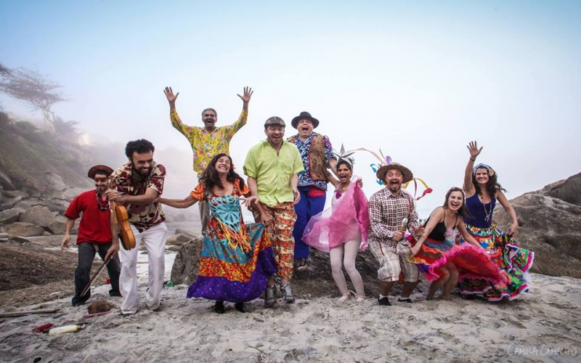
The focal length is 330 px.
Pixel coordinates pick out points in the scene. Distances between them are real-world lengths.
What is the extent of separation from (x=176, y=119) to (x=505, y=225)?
312 inches

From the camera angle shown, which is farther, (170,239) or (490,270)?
(170,239)

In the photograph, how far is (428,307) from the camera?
161 inches

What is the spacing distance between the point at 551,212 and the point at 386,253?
5.47 meters

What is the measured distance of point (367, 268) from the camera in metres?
5.52

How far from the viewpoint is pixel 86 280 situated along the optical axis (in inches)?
186

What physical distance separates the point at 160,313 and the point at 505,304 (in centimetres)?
438

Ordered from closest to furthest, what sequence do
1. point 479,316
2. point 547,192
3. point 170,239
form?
point 479,316, point 547,192, point 170,239

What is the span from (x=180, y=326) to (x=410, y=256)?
9.53 feet

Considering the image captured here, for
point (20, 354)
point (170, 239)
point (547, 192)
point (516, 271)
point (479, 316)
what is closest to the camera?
point (20, 354)

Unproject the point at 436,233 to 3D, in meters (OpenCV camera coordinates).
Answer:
(1.99, 0.71, 4.47)

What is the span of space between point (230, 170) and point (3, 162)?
29452 millimetres

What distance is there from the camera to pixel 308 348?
3.04m

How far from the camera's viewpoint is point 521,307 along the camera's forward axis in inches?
164

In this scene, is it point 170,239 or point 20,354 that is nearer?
point 20,354

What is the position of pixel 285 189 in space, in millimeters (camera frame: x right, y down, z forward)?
(-66, 116, 4578)

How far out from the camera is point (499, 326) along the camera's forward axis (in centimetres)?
352

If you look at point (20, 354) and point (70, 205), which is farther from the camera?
point (70, 205)

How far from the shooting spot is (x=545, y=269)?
6.49m

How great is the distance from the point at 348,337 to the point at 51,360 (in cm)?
273

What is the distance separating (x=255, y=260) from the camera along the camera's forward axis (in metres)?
4.02

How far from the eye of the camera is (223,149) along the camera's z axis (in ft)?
18.0

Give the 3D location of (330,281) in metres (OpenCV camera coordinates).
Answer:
(0.62, 1.56, 5.14)
